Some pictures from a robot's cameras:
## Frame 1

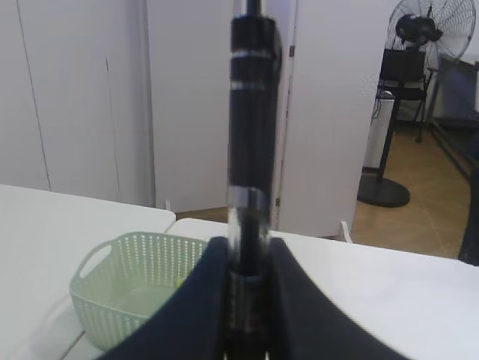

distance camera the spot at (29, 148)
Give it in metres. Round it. 1.1 meters or so.
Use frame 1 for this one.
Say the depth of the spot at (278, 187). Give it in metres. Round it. Somewhere near 1.7 meters.
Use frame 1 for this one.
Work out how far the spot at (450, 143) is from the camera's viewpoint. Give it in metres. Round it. Around 3.5 meters.
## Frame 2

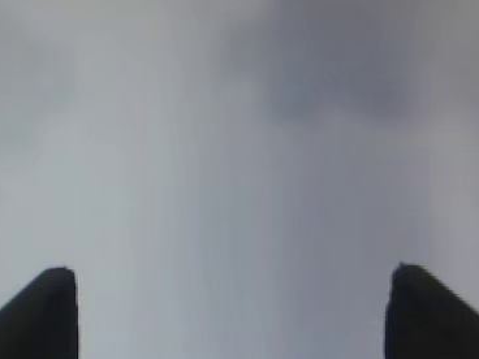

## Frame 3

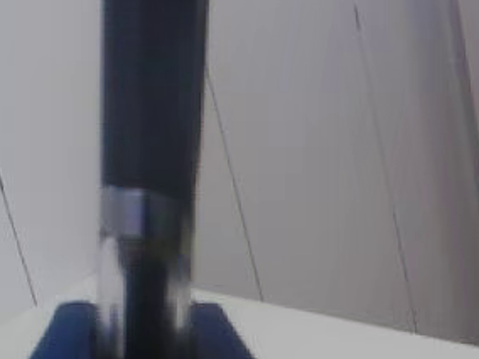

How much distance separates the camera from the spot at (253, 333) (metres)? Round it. The depth is 0.9 meters.
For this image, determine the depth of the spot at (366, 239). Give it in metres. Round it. I'd estimate 1.6 meters.
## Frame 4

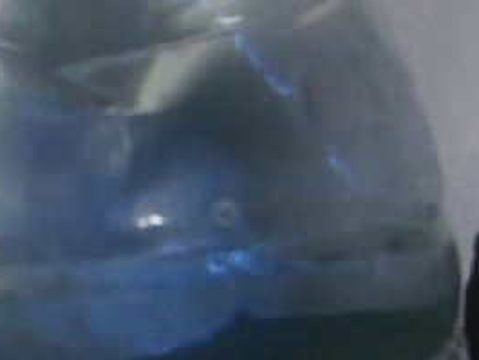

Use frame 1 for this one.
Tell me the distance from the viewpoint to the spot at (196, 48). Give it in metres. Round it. 1.7 meters.
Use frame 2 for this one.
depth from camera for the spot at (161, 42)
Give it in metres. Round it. It's 0.3 meters away.
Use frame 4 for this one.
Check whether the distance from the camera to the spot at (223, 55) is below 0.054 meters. no
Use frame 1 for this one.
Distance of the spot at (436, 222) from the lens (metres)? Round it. Approximately 2.2 meters.
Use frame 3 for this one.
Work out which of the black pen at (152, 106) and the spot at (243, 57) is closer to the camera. The black pen at (152, 106) is the nearer one.
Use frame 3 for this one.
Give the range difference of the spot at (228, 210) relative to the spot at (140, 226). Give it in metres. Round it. It's 1.2 meters farther away.
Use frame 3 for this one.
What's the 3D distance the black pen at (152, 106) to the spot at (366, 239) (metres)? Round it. I get 1.5 meters.
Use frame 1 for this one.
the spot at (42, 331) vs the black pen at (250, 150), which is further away The spot at (42, 331) sits farther back.
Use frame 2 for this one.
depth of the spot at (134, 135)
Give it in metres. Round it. It's about 0.3 meters away.
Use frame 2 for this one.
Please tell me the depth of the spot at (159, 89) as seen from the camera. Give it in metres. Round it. Its depth is about 0.3 meters.
